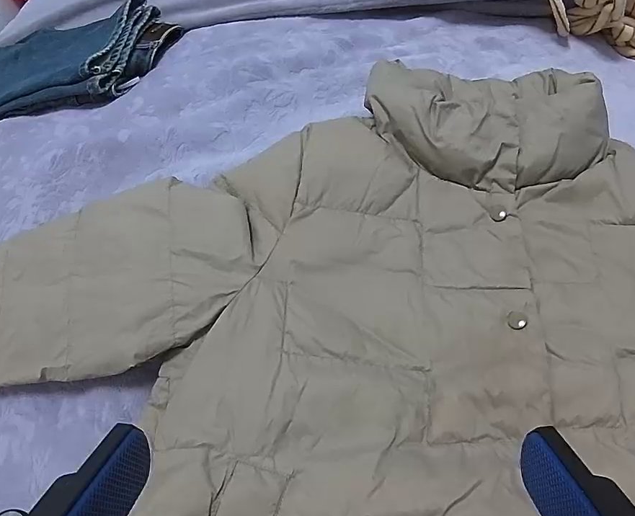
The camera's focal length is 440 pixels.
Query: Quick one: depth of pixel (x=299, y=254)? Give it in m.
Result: Roughly 0.347 m from the viewpoint.
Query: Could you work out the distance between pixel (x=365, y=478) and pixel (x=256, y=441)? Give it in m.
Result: I'd say 0.075 m.
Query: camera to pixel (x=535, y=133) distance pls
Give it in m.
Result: Maybe 0.360 m.
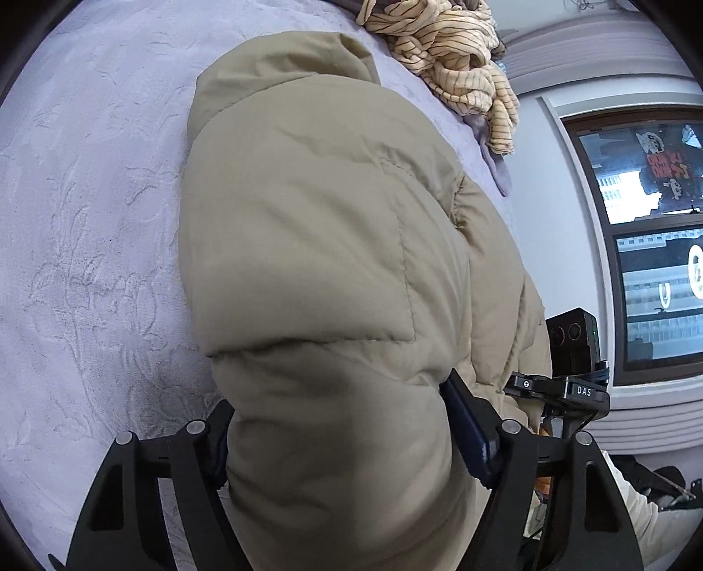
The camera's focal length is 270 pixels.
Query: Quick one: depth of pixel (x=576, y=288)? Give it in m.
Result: Roughly 0.853 m from the viewpoint.
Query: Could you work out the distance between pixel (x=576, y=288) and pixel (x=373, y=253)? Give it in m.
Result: I'd say 1.204 m.
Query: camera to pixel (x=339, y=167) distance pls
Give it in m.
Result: Maybe 0.083 m.
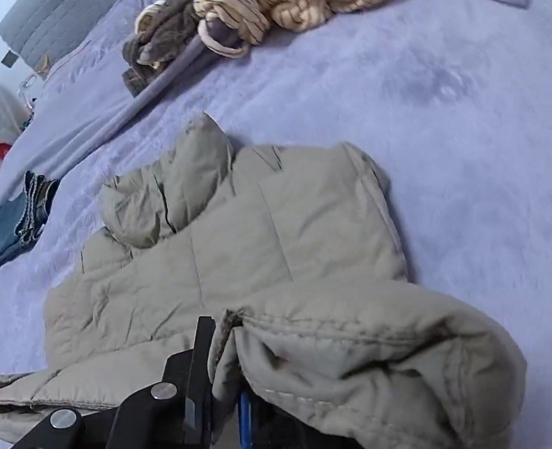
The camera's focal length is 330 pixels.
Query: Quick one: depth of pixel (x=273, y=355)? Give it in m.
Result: Roughly 0.074 m from the viewpoint.
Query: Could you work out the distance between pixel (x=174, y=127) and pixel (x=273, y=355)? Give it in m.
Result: I'd say 0.548 m.
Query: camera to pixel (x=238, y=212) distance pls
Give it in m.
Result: Maybe 0.352 m.
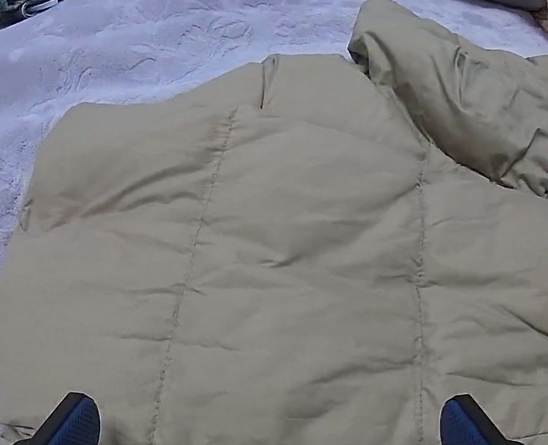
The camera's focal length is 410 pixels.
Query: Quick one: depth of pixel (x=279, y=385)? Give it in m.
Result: Roughly 0.137 m from the viewpoint.
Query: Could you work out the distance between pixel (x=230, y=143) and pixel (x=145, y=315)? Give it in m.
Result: I'd say 0.089 m.
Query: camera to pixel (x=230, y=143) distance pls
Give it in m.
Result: Maybe 0.192 m.
